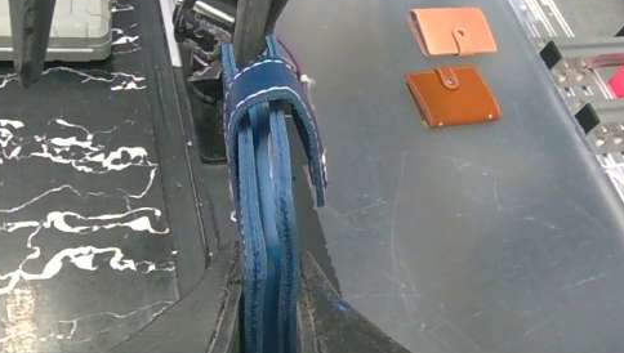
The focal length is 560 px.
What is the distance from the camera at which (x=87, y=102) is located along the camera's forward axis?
577 mm

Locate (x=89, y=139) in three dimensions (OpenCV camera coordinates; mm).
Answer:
(-227, -37, 556)

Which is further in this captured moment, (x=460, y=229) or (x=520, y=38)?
(x=520, y=38)

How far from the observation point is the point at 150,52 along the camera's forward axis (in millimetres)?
633

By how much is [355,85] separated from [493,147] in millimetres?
183

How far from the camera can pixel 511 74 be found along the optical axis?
30.24 inches

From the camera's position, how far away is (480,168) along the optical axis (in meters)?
0.67

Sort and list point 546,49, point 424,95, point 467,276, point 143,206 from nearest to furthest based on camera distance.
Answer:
1. point 143,206
2. point 467,276
3. point 424,95
4. point 546,49

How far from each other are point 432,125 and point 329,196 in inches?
6.70

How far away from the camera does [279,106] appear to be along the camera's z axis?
126 millimetres

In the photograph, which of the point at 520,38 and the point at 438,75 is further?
the point at 520,38

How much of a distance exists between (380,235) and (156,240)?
0.748ft

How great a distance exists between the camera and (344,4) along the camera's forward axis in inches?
29.79

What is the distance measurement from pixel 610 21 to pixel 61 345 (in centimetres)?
230.1

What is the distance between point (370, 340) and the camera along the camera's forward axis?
0.08 m

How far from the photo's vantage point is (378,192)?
2.005 ft

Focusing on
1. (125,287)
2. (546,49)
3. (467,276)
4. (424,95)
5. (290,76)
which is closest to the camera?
(290,76)

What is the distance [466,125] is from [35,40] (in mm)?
592

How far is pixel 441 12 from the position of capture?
30.21 inches

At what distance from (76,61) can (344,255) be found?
0.36m

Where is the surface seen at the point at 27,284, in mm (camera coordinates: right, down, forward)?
(-249, 94, 468)

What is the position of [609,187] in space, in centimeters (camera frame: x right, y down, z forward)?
(36.3, 1.4, 70.4)
